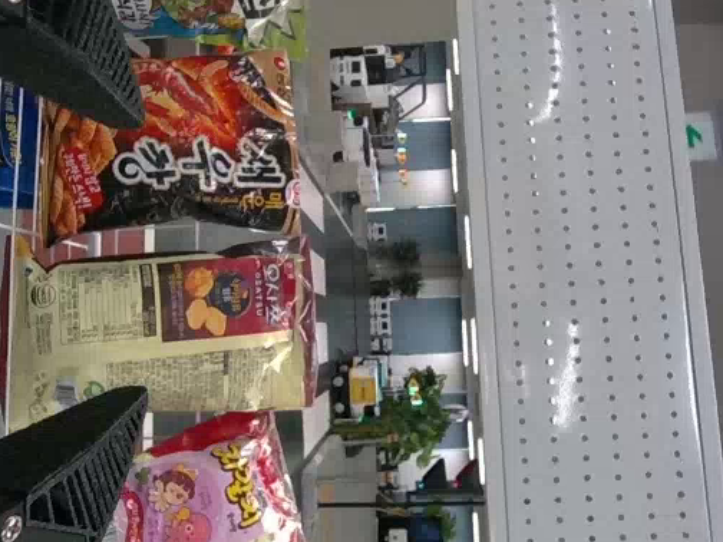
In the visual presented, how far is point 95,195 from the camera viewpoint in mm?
431

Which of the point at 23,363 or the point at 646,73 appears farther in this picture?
the point at 646,73

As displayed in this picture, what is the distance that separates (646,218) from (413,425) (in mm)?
7029

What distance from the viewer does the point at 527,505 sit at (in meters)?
0.464

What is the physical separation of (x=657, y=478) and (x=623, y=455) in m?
0.032

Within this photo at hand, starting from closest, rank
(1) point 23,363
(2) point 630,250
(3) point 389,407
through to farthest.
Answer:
(1) point 23,363 < (2) point 630,250 < (3) point 389,407

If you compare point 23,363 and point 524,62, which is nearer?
point 23,363

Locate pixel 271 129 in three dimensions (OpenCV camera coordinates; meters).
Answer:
(-0.077, -0.122, 0.483)

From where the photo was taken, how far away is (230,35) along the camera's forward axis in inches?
19.89

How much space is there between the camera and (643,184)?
483mm

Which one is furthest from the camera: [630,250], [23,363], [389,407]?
[389,407]

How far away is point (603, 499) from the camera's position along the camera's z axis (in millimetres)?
461

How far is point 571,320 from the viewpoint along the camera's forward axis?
18.72 inches

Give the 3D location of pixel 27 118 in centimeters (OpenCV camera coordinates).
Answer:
(-28.5, -13.1, 47.7)

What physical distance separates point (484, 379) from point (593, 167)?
0.207 m

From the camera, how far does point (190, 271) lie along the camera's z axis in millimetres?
442

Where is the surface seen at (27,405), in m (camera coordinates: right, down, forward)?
(-0.236, 0.095, 0.401)

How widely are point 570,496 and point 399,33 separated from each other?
89.82 inches

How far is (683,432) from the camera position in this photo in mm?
461

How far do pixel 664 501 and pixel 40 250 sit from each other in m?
0.536

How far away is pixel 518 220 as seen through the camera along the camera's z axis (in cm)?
48.5

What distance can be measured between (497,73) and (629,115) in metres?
0.121

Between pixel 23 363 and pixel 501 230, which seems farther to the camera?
pixel 501 230
